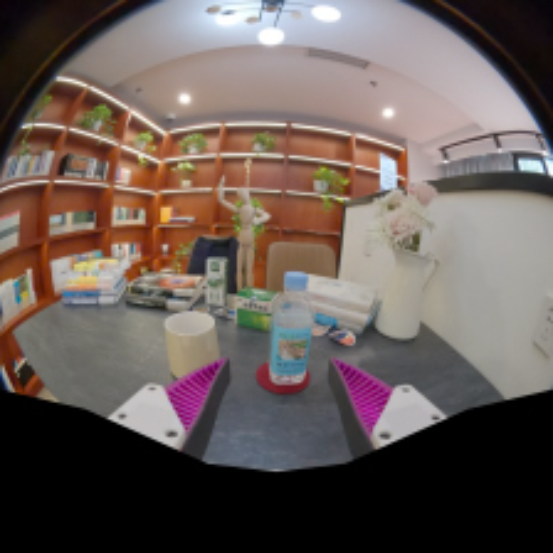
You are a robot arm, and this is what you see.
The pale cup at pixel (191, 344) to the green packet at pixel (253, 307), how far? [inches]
8.2

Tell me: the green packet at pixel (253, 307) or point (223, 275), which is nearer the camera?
green packet at pixel (253, 307)

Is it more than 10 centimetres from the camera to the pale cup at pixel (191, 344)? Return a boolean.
true

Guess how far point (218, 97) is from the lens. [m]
1.676

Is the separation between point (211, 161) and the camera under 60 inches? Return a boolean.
false

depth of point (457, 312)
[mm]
376

